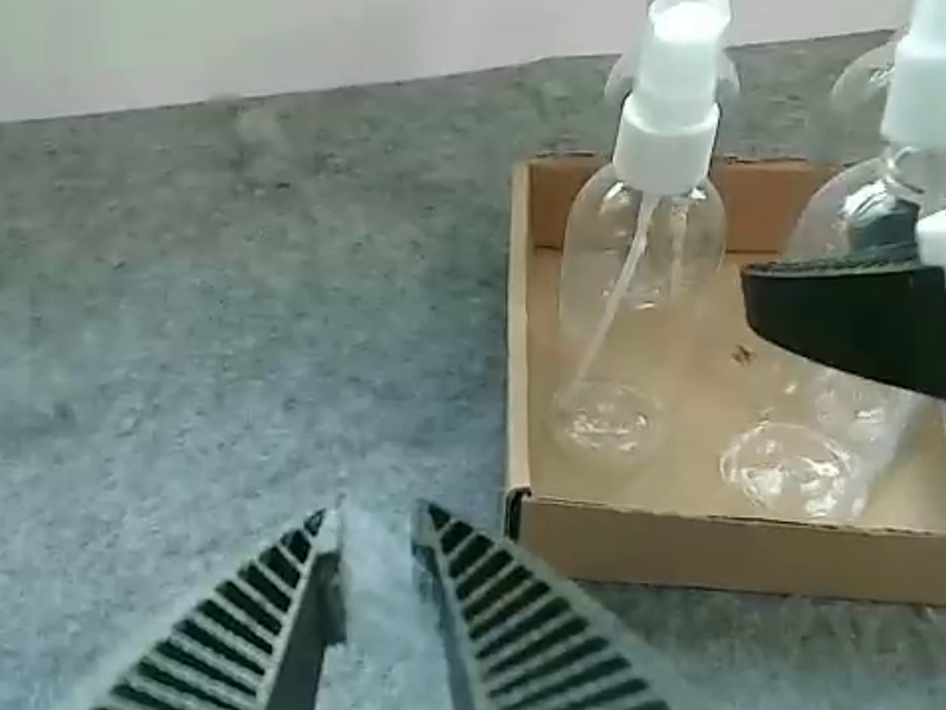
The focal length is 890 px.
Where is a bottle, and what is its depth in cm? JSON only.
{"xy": [643, 250], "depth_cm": 22.6}
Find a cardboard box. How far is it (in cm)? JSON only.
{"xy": [714, 542], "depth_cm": 23.1}
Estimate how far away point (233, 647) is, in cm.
10.1
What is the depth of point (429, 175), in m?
0.389
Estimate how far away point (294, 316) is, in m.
0.334
